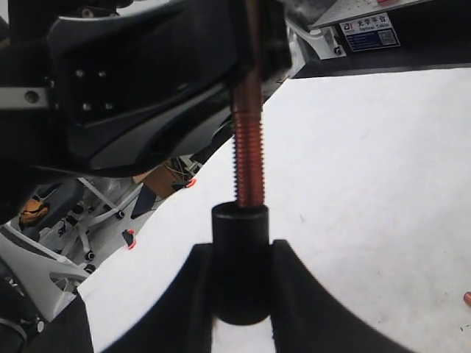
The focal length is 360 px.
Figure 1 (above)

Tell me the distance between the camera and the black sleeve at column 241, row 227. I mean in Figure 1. 4.0 inches
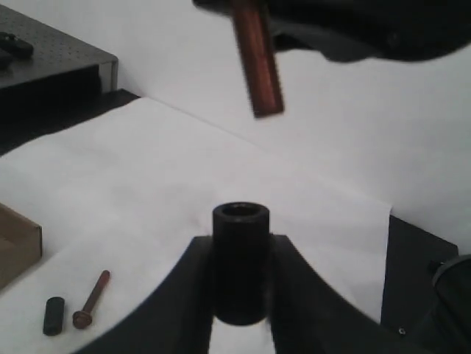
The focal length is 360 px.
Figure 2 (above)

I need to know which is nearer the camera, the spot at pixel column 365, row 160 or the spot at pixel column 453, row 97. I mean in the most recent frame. the spot at pixel column 453, row 97
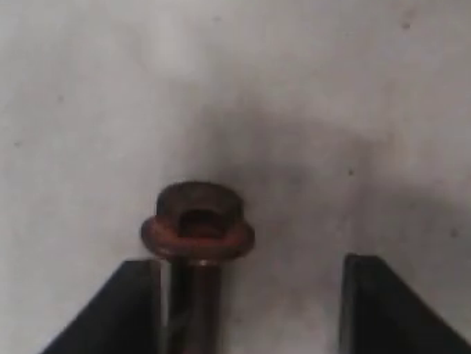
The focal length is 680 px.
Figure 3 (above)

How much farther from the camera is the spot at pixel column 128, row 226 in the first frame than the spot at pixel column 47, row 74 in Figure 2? 75.5 inches
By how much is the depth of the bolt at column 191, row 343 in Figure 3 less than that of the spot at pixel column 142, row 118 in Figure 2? 23.8 inches
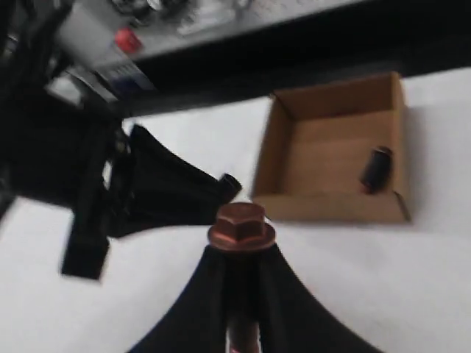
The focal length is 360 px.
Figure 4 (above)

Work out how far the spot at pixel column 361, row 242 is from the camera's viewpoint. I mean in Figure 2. 23.2 inches
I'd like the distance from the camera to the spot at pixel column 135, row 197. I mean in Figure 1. 116.0 inches
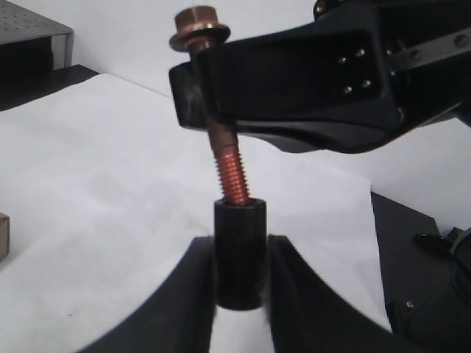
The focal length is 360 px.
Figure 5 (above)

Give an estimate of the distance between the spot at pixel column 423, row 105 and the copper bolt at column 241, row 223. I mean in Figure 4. 13.5 inches
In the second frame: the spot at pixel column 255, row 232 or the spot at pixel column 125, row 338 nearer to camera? the spot at pixel column 125, row 338
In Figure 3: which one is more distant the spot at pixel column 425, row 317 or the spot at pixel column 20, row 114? the spot at pixel column 20, row 114
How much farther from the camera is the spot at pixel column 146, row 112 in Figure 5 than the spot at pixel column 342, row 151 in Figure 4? 10.3 inches
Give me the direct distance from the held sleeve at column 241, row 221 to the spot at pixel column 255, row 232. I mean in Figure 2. 0.2 inches
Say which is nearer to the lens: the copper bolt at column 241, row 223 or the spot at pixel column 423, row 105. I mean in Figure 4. the copper bolt at column 241, row 223
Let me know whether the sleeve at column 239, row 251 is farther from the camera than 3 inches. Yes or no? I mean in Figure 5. yes
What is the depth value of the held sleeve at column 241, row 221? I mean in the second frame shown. 4.0 inches
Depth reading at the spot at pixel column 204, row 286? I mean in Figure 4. 3.5 inches
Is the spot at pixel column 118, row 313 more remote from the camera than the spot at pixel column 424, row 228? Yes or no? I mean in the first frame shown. yes
